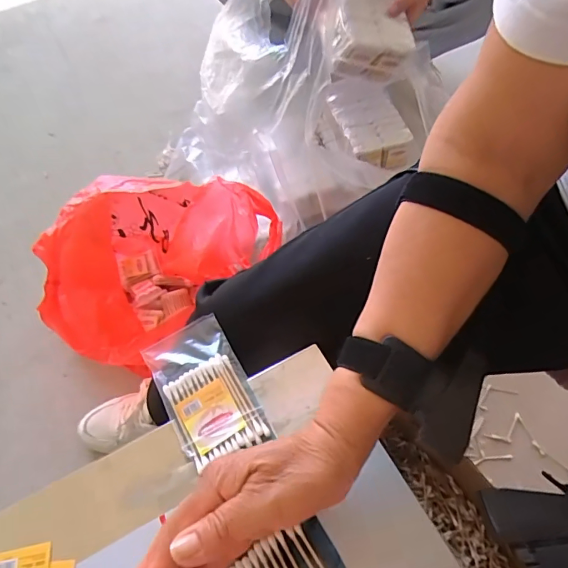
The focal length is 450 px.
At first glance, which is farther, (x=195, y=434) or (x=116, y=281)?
(x=116, y=281)

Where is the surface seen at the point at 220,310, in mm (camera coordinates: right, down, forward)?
(-55, 23, 383)

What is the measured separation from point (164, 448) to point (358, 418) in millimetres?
154

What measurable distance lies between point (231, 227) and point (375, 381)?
0.548 metres

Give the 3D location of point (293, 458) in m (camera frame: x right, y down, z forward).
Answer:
(0.006, 0.100, 0.258)

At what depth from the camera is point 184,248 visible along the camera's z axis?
29.36 inches

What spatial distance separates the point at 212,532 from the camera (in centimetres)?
24.1

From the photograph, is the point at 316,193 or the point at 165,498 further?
the point at 316,193

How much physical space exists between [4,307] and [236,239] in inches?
21.22

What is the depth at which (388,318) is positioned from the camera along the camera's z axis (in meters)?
0.277

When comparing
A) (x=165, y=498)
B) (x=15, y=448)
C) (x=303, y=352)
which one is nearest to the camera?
(x=165, y=498)

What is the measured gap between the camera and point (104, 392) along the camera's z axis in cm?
81.0

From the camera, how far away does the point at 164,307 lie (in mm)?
868

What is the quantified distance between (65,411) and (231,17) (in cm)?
73.3

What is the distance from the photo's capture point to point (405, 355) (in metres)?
0.271

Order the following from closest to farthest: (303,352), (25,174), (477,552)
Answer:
(303,352) < (477,552) < (25,174)

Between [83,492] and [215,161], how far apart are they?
642mm

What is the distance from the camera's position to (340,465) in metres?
0.259

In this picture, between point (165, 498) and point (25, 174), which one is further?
point (25, 174)

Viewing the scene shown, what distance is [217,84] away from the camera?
2.441 feet

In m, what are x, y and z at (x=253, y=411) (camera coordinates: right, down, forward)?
(-0.023, 0.097, 0.340)

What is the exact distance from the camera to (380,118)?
0.812 meters

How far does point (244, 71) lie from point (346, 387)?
544 mm
